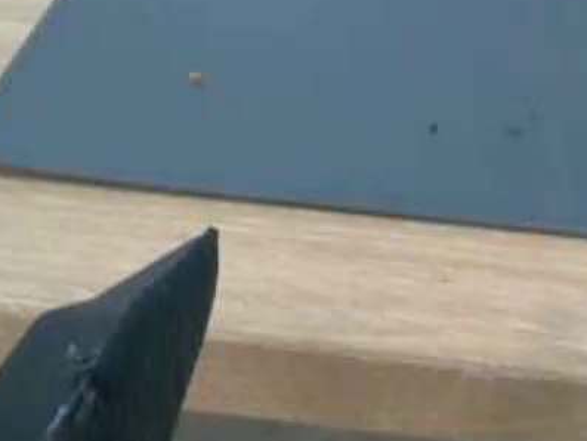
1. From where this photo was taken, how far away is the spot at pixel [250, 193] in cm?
21.2
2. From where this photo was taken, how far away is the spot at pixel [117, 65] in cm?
25.1
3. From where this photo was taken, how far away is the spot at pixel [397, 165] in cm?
21.5
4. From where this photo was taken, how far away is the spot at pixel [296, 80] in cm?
24.2
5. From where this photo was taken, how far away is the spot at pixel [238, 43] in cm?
25.5
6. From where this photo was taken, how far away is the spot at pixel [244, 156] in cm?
22.1
